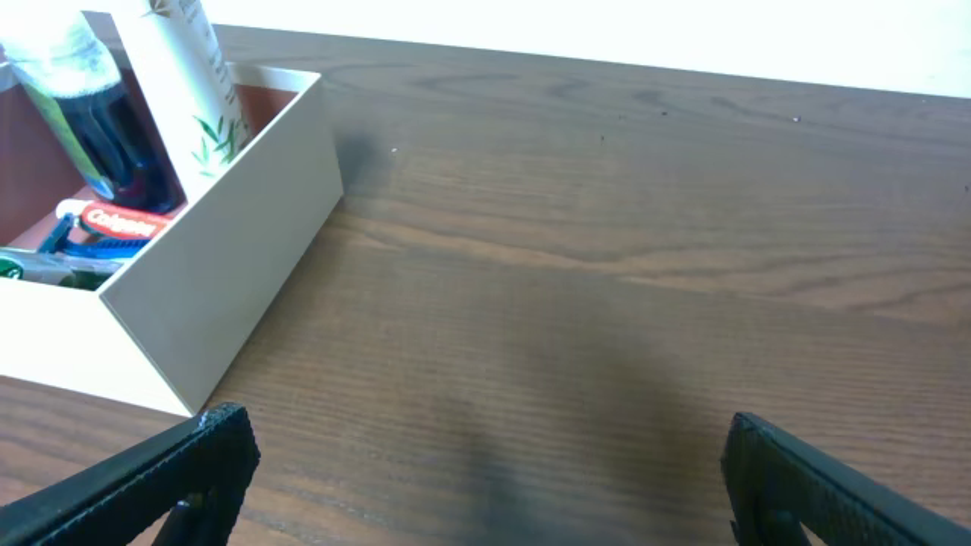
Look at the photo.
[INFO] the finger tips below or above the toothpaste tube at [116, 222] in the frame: below
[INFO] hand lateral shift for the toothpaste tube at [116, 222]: left 23.1 cm
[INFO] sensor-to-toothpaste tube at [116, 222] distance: 30.7 cm
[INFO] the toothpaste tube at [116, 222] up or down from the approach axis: down
